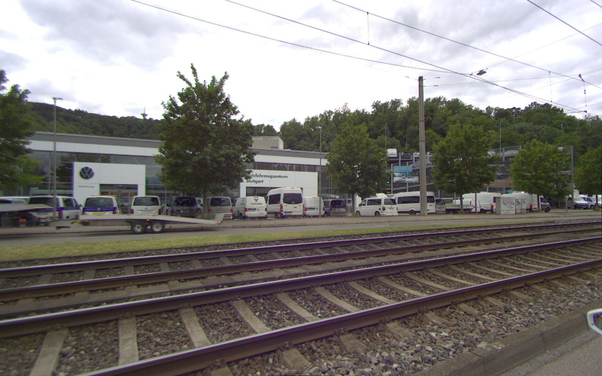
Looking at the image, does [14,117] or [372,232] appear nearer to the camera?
[372,232]

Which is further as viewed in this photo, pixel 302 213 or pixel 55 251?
pixel 302 213

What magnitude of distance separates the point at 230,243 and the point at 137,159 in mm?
30227

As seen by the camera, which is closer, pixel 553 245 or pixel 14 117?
pixel 553 245

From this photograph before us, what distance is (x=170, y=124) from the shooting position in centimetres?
1792

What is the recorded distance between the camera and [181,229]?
14511mm

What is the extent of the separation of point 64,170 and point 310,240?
40858 millimetres

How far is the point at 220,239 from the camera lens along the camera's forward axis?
8.93 m

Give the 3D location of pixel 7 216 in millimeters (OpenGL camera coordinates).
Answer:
(-10552, -911, -11005)

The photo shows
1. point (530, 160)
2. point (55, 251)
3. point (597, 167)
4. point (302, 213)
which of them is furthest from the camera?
point (597, 167)

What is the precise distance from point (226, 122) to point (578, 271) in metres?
18.8

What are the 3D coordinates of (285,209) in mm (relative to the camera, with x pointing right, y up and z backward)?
(-1388, -1416, -23473)

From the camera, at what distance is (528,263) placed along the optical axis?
681 centimetres

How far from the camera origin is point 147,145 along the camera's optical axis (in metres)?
29.9

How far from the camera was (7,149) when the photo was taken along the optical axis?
16.6m

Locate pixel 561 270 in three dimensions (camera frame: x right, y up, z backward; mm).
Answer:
(4882, -1463, -5834)

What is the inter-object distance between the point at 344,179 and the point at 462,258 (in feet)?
59.5

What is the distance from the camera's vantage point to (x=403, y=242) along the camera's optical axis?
32.3 feet

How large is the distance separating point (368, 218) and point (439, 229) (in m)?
8.42

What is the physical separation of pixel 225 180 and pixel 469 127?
76.9ft

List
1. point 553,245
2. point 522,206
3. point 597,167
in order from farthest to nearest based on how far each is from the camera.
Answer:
1. point 597,167
2. point 522,206
3. point 553,245

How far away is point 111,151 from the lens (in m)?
28.3

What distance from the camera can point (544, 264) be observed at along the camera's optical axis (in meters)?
6.77
